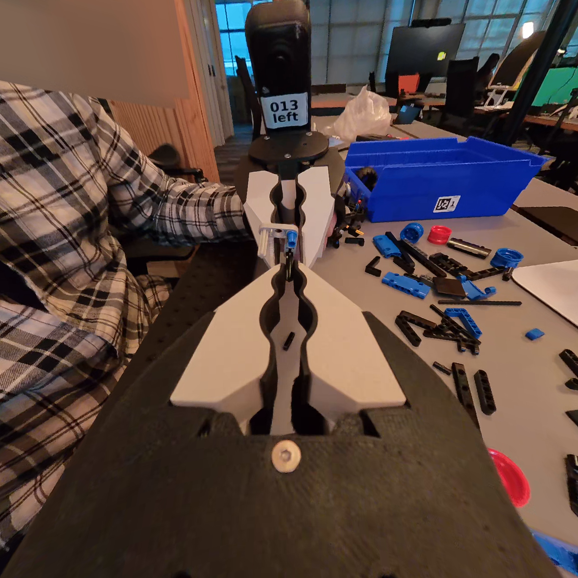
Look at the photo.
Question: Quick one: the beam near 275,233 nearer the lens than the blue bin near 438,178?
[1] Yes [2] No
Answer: [1]

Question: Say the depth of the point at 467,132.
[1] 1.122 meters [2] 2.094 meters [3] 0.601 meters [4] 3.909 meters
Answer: [2]

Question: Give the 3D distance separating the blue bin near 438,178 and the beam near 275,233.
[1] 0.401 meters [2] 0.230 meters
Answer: [1]

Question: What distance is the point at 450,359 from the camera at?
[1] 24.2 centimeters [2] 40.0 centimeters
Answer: [1]

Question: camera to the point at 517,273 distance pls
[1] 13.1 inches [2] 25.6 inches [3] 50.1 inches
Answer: [1]

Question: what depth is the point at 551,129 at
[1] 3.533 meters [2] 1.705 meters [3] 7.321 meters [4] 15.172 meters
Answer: [2]

